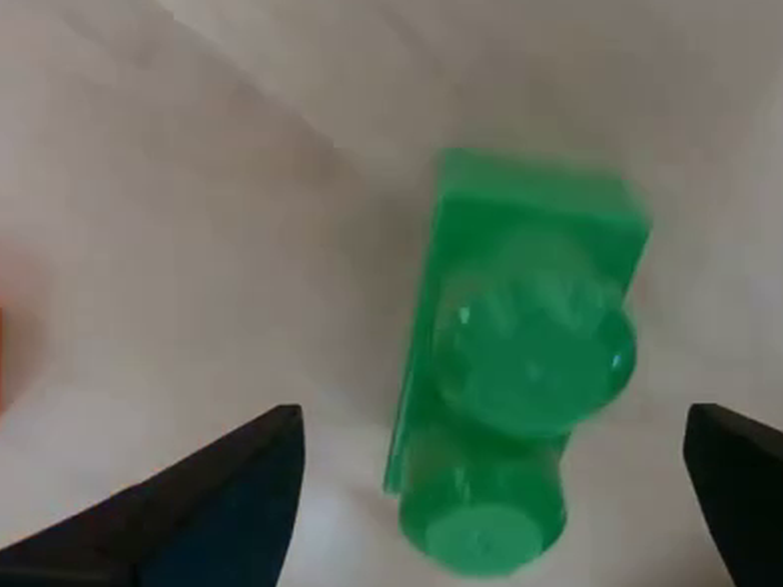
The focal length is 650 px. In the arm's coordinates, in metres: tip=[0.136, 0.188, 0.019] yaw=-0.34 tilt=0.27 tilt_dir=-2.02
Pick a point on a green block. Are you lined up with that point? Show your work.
Green block: at (514, 356)
Where the gripper would land: (495, 429)
Offset right in the image ≈ 0.001 m
Offset up in the image ≈ 0.025 m
Image right, in the arm's axes = (cos(yaw), sin(yaw)) = (cos(-0.34), sin(-0.34)) = (0.943, -0.333)
Image up, in the arm's axes = (-sin(yaw), cos(yaw)) = (0.333, 0.943)
Move = offset right * image right + offset up * image up = 0.001 * (0.943, -0.333) + 0.025 * (0.333, 0.943) = (0.009, 0.023) m
Target = tip + move = (0.136, 0.188) + (0.009, 0.023) = (0.145, 0.211) m
Length of the move = sqrt(0.009^2 + 0.023^2) = 0.025 m
Lined up (within 0.02 m)? 0.025 >= 0.02, so no
